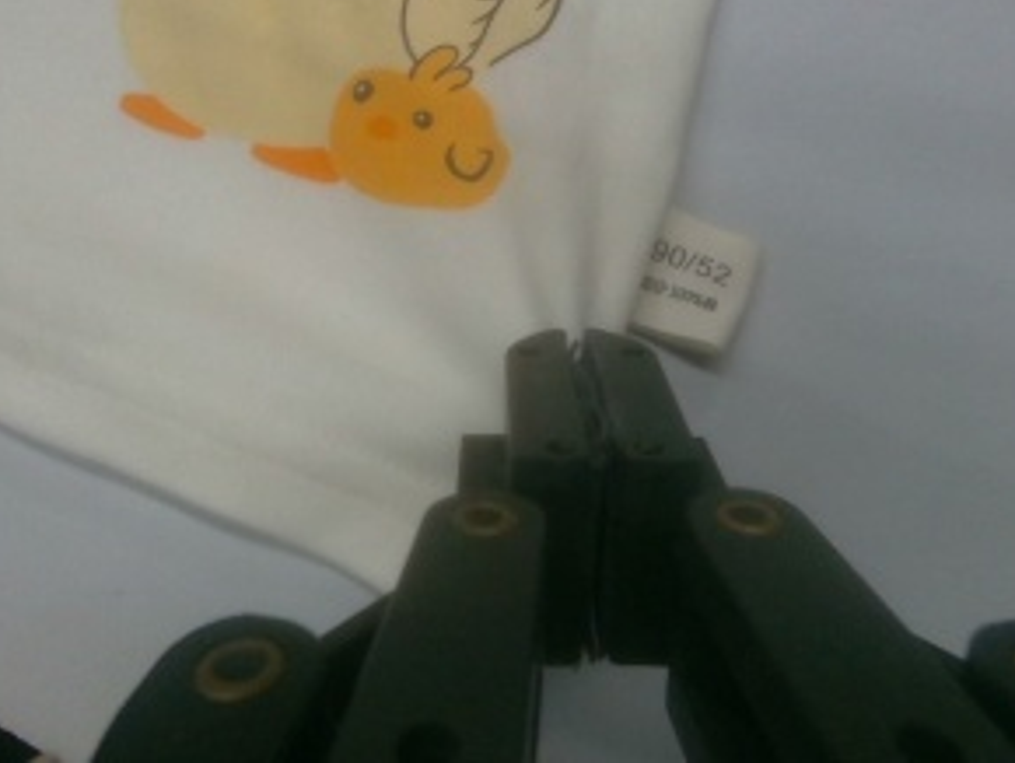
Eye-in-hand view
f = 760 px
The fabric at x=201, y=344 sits 12.7 centimeters from the camera.
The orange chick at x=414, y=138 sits 14.2 centimeters from the camera.
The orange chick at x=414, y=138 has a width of 3.1 centimeters.
